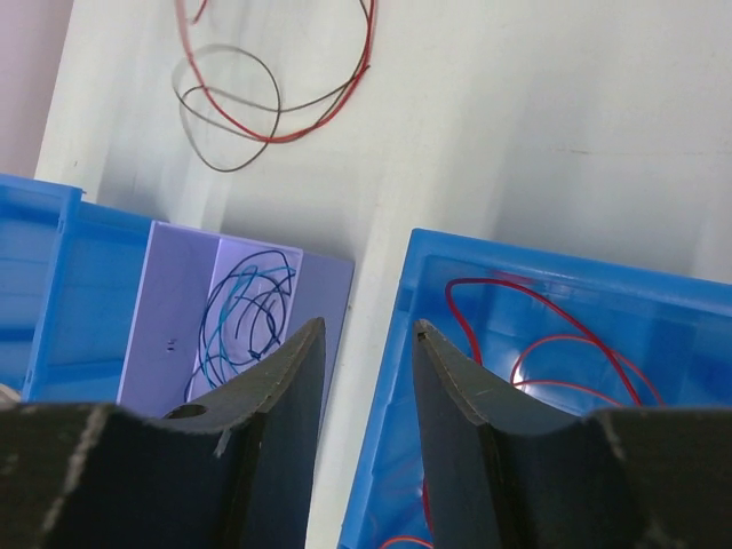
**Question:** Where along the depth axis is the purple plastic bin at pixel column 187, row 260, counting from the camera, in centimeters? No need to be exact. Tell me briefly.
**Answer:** It's roughly 42 cm from the lens.

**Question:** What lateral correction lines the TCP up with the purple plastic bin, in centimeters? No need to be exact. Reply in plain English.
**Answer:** 17 cm left to line up with the purple plastic bin.

